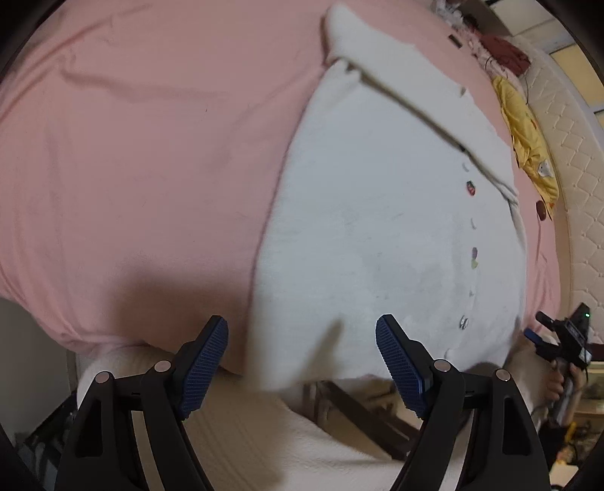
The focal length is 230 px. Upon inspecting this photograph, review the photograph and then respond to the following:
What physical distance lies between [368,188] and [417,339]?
5.47 inches

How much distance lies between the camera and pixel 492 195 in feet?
0.903

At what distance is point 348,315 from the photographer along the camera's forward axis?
15.6cm

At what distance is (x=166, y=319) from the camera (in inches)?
4.56

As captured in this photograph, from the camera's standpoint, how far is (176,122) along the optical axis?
127mm

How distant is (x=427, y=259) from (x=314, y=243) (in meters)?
0.114

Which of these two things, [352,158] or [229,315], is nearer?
[229,315]

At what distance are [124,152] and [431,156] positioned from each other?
28.9 cm

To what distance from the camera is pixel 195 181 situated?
5.10 inches

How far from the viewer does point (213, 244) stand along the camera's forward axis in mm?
130

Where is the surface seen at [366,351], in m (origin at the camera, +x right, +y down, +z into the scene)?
(0.049, 0.071, 0.160)

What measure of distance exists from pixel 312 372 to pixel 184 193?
0.142m

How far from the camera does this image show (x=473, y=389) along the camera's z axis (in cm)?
5.4

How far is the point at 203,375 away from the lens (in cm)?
7.5

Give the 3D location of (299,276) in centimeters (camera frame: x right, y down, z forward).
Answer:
(-0.1, 1.2, 14.4)

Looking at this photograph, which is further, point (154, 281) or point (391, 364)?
point (154, 281)

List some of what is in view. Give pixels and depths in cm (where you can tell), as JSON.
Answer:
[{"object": "white knit cardigan", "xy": [378, 227], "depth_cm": 17.3}, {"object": "yellow pillow", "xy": [529, 144]}, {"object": "pink bed", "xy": [151, 151], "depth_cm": 12.0}]
